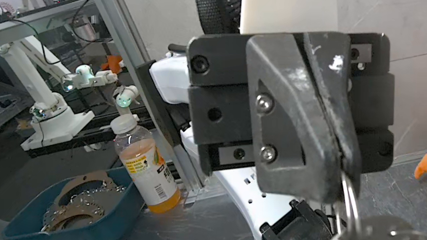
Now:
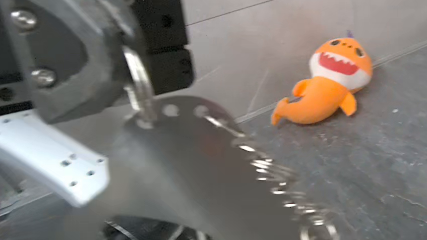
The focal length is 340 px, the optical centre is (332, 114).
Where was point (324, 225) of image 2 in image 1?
moved
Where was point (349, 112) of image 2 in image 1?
out of view
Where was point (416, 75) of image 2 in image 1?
out of view
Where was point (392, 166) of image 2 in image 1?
out of view
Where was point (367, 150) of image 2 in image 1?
out of view
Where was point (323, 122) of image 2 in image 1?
out of view
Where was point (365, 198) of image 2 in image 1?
out of view
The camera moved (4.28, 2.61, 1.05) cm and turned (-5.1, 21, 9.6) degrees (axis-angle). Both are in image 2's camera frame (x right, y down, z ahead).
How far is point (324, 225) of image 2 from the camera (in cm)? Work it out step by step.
Match in image 1: it moved, so can't triangulate
Estimated depth ≈ 11.4 cm
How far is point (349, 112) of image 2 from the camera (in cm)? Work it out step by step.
Match in image 1: out of view, so can't triangulate
Estimated depth ≈ 64.7 cm
